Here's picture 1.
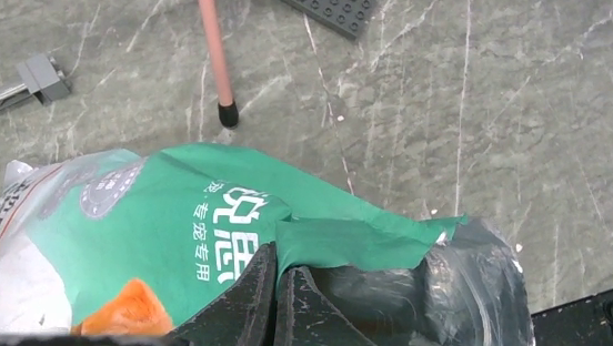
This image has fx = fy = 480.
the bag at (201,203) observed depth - 169 mm.
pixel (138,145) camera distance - 474 mm.
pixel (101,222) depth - 186 mm.
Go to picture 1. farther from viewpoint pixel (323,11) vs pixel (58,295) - Pixel (323,11).
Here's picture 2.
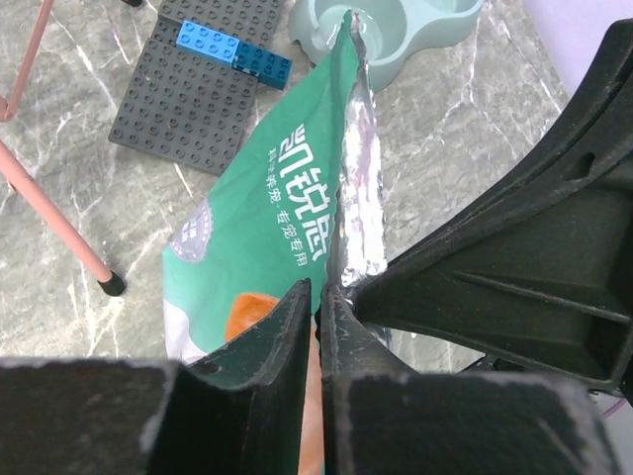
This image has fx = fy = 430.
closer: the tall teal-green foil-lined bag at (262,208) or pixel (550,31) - The tall teal-green foil-lined bag at (262,208).
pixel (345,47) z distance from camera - 168 mm.
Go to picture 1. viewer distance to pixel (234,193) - 172 mm.
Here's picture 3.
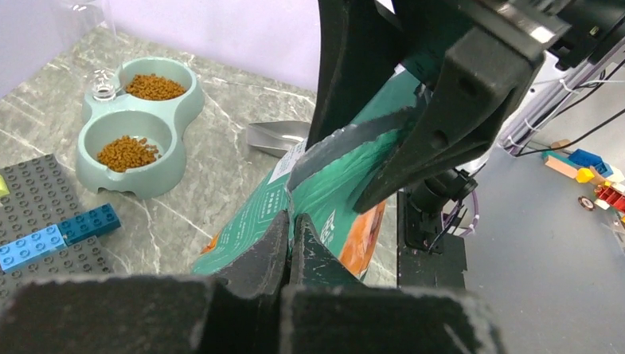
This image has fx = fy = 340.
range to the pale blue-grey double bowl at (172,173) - 530 mm.
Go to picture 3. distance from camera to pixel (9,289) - 384 mm.
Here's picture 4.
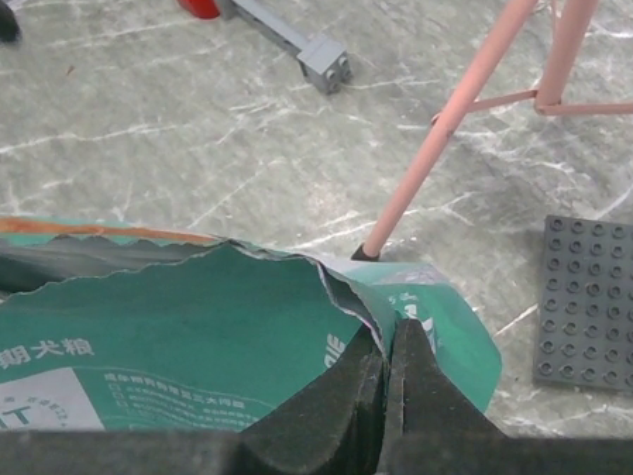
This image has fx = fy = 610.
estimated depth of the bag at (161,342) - 161 mm.
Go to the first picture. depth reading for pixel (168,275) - 169 mm.
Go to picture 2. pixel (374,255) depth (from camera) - 146 mm.
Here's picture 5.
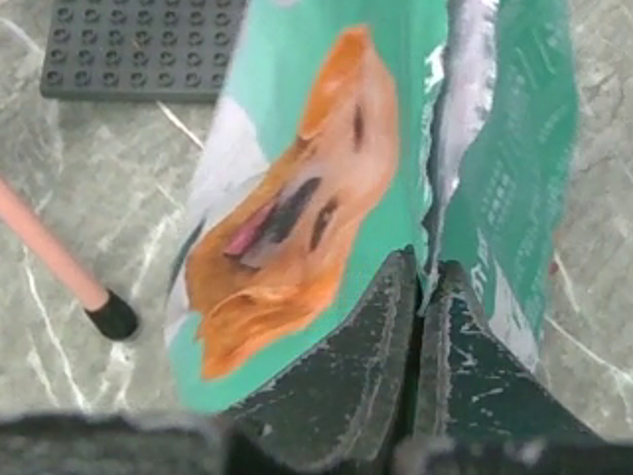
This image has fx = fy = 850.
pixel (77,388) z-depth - 485 mm.
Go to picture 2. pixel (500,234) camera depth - 124 mm.
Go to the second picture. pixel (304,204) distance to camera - 173 mm.
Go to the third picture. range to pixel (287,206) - 141 mm.
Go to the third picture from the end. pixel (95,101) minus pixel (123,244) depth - 76 mm.
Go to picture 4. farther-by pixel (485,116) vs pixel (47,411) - 341 mm.
